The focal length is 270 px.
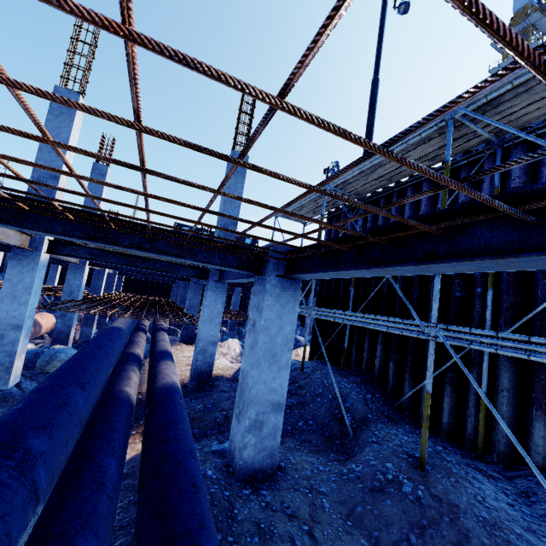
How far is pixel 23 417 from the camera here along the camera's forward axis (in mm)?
2197

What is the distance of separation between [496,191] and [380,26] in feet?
35.7

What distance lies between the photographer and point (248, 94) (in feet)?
2.77

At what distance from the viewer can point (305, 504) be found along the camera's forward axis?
11.9 ft

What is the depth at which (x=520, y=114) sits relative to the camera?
4.88 meters

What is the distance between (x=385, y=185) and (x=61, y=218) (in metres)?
7.92

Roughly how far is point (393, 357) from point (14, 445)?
23.9ft

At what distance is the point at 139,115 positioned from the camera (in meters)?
1.11

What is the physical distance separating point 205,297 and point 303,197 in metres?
7.80

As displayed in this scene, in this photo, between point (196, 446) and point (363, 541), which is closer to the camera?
point (363, 541)

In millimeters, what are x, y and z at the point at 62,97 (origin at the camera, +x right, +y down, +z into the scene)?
(-792, -660, 1028)

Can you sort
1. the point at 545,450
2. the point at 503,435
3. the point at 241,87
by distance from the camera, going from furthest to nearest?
the point at 503,435
the point at 545,450
the point at 241,87

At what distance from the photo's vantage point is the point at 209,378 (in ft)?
28.5

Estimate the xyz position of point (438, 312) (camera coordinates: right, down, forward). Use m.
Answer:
(3.84, 0.92, 6.32)

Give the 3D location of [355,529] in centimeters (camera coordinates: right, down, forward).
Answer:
(101, 313, 334)

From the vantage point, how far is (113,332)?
6.36 m

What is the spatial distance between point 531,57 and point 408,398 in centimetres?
742

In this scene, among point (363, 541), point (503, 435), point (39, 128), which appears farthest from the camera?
point (503, 435)

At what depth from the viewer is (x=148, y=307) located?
13047 mm

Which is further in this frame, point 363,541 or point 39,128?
point 363,541

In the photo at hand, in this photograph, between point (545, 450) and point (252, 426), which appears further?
point (545, 450)

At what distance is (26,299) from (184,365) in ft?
16.6

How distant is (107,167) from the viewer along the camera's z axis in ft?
40.0
